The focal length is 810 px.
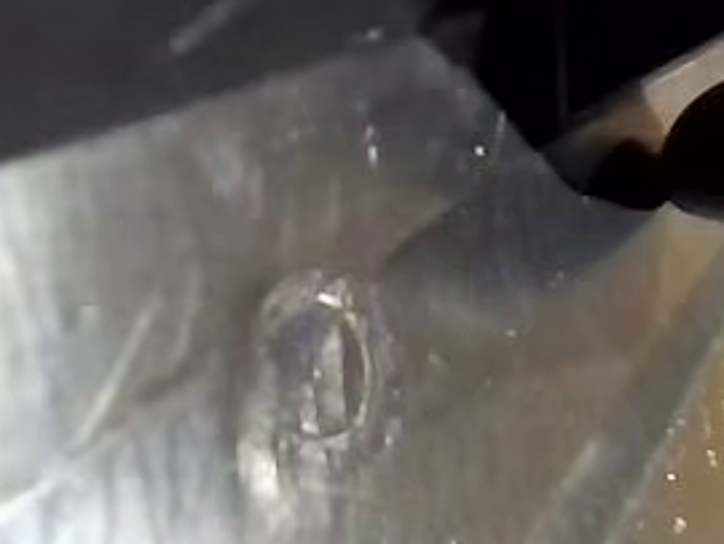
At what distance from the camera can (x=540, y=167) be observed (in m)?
0.162

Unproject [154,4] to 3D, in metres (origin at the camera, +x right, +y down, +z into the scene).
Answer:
(-0.036, -0.046, 0.142)

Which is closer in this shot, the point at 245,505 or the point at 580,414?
the point at 245,505

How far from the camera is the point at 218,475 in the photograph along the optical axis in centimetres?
10.9

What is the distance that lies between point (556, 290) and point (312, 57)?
6.3 cm

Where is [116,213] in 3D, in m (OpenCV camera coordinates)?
(-0.037, -0.009, 0.123)

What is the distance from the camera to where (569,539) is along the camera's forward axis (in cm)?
13.2

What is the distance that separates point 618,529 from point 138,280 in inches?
3.56

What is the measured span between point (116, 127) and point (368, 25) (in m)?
0.056

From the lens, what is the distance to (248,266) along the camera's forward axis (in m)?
0.130

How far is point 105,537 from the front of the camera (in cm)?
10.0

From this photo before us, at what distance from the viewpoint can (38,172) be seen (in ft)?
0.392

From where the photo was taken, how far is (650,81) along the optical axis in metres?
0.165

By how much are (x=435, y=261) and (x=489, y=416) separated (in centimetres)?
2.9

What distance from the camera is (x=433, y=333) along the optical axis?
0.460 ft

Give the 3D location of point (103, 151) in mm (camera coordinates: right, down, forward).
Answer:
(-39, -18, 126)

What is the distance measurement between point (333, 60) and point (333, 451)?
0.242 feet

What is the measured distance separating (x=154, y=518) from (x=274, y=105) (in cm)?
7.2

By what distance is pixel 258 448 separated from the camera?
114 mm
